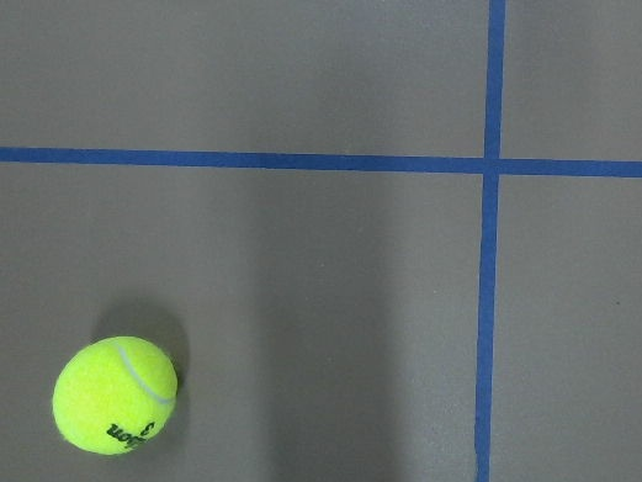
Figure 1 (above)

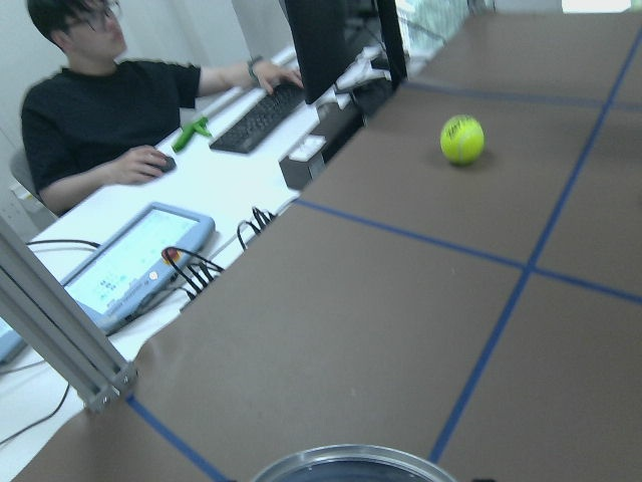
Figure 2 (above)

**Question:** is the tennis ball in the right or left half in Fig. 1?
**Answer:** left

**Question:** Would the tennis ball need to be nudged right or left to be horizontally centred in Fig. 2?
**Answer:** left

